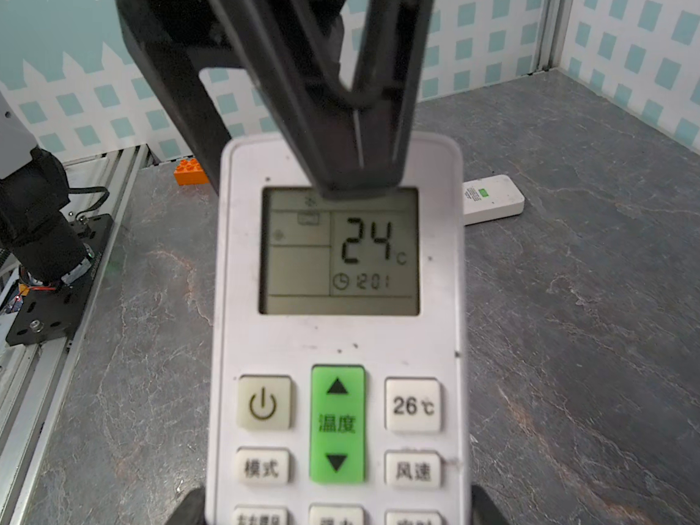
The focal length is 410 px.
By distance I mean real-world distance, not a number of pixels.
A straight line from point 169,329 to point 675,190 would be 0.546 meters long.
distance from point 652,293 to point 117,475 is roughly 0.462 meters
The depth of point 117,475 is 0.303 meters.
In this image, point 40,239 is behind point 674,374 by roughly 0.112 meters.
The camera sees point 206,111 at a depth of 0.115 meters.
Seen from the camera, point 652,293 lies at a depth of 0.363 meters.
